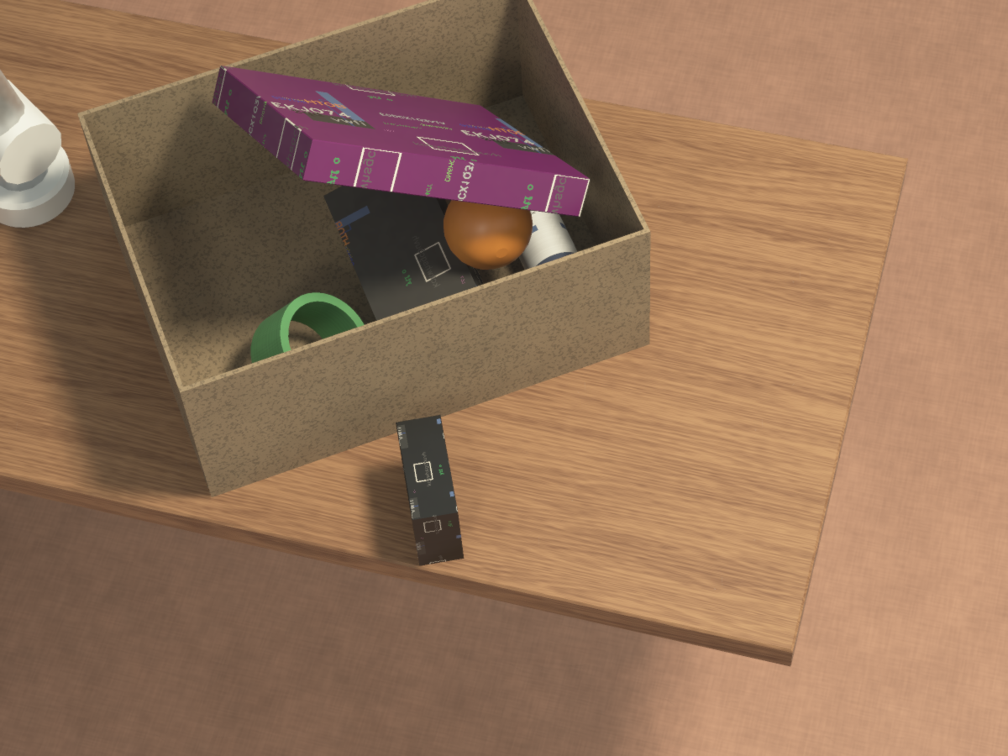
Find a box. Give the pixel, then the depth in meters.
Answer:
(397, 143), 1.964 meters

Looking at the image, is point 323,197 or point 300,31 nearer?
point 323,197

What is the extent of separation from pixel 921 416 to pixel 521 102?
0.874m

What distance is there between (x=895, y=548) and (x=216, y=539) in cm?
79.3

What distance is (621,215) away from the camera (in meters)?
2.075

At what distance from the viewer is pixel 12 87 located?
214.7cm

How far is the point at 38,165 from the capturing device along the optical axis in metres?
2.198

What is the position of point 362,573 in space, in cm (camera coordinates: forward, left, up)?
(288.5, 16.5, -22.7)

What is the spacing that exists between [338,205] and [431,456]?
0.278 metres

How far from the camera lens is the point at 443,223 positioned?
212.4 cm

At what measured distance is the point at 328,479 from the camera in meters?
2.099

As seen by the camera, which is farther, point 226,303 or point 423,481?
point 226,303

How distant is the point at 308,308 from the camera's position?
6.928 feet

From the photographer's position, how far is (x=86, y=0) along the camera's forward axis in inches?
132.45

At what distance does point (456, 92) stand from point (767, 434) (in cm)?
43.8

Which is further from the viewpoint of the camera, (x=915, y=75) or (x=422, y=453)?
(x=915, y=75)

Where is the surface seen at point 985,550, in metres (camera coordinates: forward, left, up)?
(2.863, -0.556, -0.199)

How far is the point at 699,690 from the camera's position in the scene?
2.787 meters
